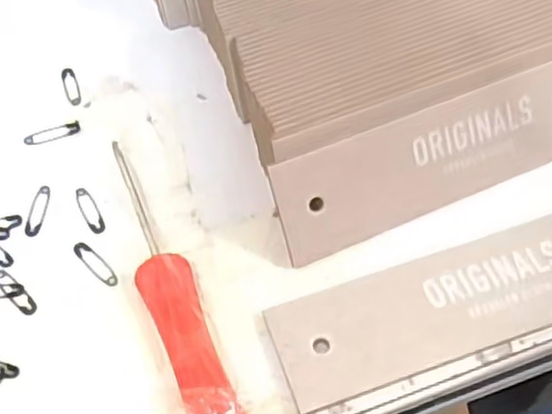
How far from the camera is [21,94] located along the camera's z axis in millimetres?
248

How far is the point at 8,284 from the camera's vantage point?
204 mm

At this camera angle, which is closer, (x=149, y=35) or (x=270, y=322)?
(x=270, y=322)

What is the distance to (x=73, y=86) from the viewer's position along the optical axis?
0.251 m

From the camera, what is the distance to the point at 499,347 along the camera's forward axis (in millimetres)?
191

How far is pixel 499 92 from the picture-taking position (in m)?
0.215

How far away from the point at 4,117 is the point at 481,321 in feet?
0.563

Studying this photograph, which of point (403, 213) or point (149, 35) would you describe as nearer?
point (403, 213)

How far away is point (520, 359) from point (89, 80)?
17.3 centimetres

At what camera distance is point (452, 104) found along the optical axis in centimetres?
21.1

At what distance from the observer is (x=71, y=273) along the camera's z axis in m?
0.207

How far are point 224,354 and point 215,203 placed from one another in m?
0.052

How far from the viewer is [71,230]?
21.5 cm

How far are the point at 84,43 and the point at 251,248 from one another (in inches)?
4.40

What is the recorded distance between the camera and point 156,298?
0.641 ft

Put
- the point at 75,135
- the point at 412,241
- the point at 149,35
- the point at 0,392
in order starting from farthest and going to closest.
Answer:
1. the point at 149,35
2. the point at 75,135
3. the point at 412,241
4. the point at 0,392

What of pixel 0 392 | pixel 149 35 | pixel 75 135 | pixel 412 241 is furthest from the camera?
pixel 149 35

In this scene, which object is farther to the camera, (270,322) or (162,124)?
(162,124)

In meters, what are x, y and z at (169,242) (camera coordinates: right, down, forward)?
(-0.033, 0.011, 0.211)

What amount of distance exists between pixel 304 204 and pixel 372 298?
3.3cm

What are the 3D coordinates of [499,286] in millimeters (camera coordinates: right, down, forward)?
(64, 23, 199)

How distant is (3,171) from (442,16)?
6.05 inches

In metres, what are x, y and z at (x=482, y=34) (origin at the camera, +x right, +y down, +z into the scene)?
(0.066, -0.056, 0.224)
